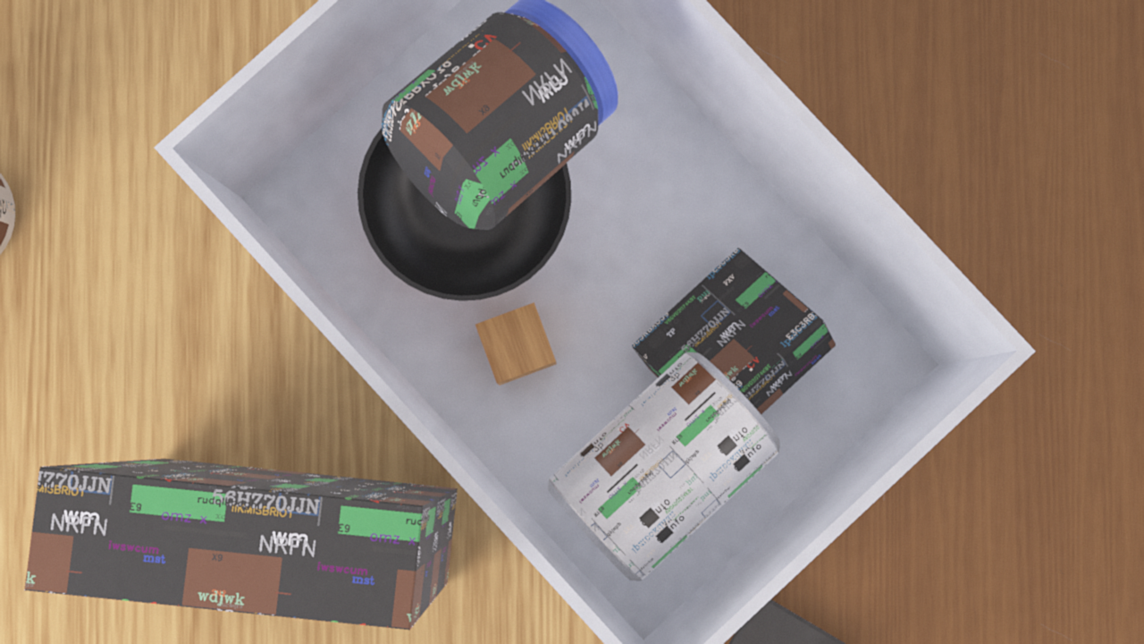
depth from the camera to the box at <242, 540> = 72.1 centimeters
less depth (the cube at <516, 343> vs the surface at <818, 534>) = the surface at <818, 534>
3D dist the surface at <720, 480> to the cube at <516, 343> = 16.6 centimeters
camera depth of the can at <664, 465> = 80.3 centimeters
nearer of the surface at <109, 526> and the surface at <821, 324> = the surface at <109, 526>
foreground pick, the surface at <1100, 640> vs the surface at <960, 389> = the surface at <960, 389>
